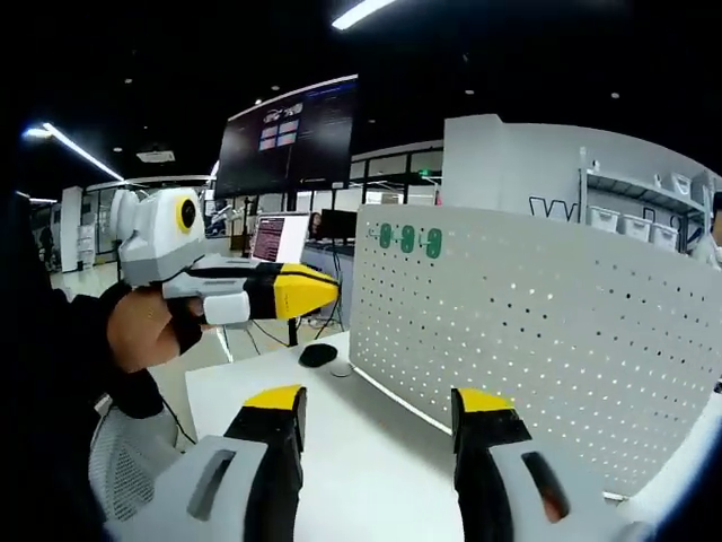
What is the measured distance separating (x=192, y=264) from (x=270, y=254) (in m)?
0.691

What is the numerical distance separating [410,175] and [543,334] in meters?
4.120

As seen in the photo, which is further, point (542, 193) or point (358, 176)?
point (358, 176)

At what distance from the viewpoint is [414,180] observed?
3.883 m

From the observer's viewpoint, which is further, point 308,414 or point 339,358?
point 339,358

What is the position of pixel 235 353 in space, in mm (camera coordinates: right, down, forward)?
(-1221, 670, 1742)

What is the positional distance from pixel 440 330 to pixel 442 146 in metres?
3.737

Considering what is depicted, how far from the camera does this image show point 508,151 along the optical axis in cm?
222.2

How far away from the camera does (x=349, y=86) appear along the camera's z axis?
19.96 inches

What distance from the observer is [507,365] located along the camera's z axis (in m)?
0.272

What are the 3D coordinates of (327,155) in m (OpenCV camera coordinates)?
(-0.125, -0.318, 0.558)

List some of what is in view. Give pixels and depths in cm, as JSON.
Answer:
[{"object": "white table", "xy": [372, 451], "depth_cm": 30.7}, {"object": "plate", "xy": [542, 328], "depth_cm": 23.5}]

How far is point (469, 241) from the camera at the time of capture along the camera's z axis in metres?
0.304

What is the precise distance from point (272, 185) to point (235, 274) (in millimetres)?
588

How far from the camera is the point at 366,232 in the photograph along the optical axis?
45.9cm

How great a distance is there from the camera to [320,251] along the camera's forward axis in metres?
2.663

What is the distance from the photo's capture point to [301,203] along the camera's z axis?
5.489 m

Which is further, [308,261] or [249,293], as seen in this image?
[308,261]
